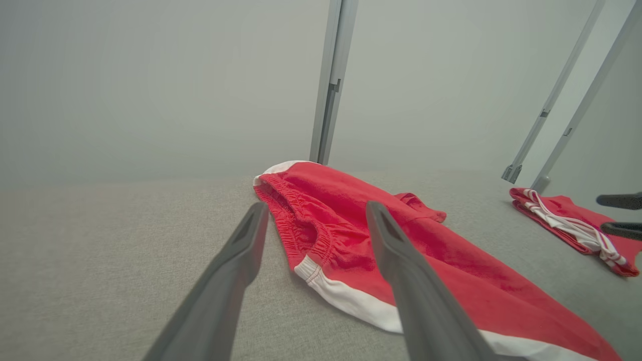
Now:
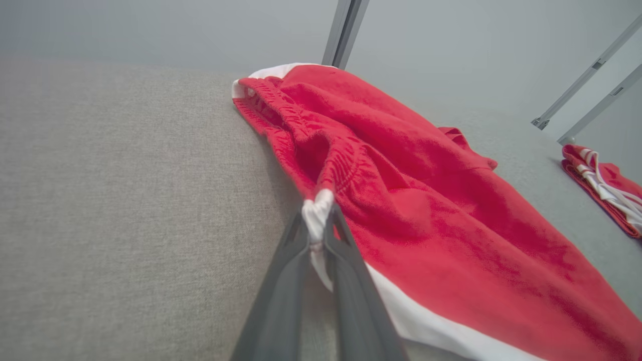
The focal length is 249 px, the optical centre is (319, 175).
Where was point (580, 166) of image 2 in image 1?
[526, 203]
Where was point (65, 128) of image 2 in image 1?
[139, 231]
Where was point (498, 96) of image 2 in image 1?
[467, 154]
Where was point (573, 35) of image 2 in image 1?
[512, 96]
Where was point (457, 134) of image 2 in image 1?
[412, 197]
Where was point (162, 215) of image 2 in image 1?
hidden
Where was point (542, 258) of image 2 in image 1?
[478, 276]
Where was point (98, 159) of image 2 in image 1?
[164, 248]
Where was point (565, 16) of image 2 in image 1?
[499, 84]
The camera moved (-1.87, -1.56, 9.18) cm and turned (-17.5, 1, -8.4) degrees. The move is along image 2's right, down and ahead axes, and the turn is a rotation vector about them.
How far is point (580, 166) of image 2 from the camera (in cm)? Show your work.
In image 1: (526, 203)
Lens distortion: too large to triangulate
Depth by eye ≈ 32.4 cm
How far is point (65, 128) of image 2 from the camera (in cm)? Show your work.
In image 1: (139, 231)
Lens distortion: too large to triangulate
Depth by eye ≈ 16.4 cm
